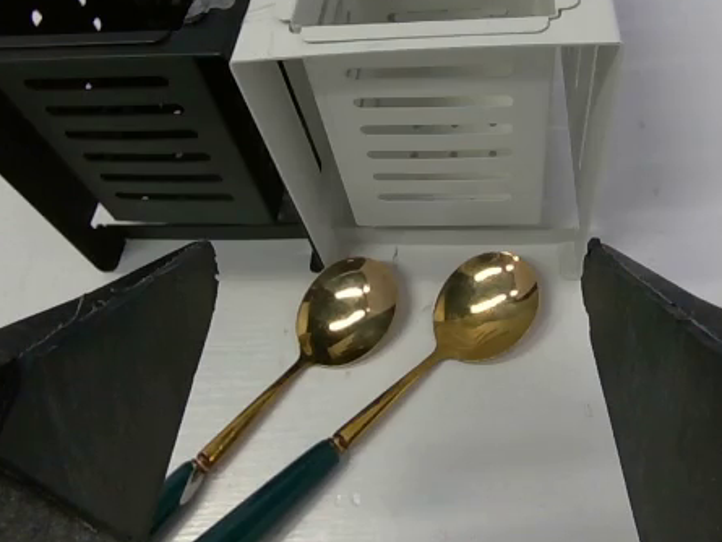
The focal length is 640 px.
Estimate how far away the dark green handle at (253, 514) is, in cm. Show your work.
True size ~ 1.4 cm
Opposite edges: (243, 502), (269, 533)
Size in pixels = sqrt((269 - 243)**2 + (533 - 502)**2) = 40 px
Distance = focal length * true size / size in pixels = 640 * 1.4 / 40 = 22.4 cm
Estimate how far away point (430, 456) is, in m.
0.229
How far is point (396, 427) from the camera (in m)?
0.237
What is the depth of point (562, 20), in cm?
17.2
